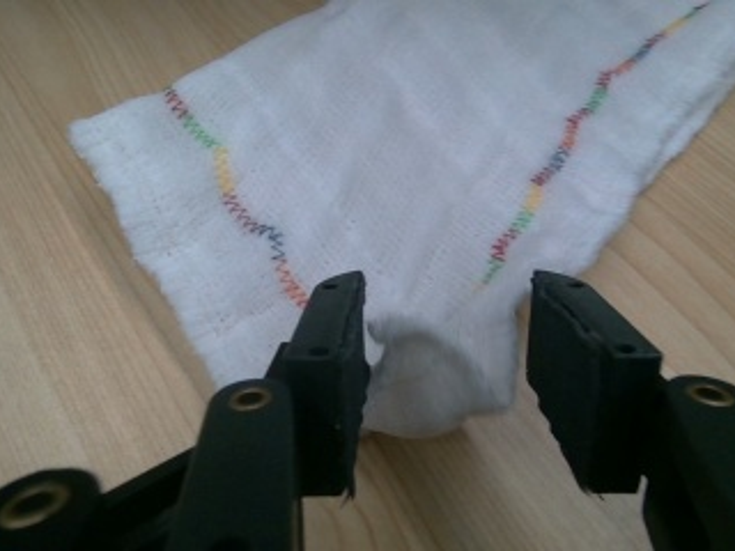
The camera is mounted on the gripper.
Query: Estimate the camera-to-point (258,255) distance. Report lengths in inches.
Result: 5.1 inches
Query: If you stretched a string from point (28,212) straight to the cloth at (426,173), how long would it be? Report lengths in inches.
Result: 4.7 inches
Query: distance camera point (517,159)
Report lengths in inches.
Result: 6.4 inches
